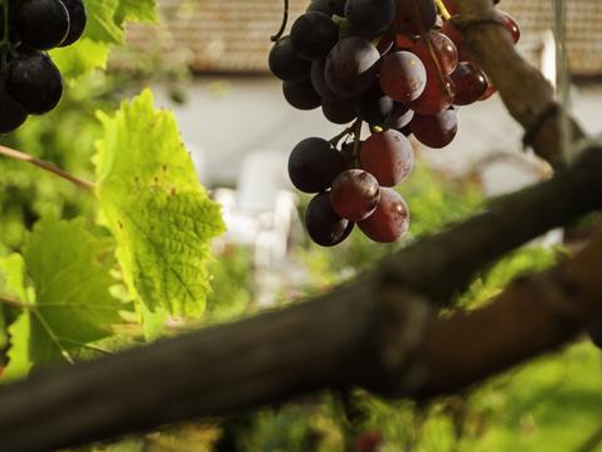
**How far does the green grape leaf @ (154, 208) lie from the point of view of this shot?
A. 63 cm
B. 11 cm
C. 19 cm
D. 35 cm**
A

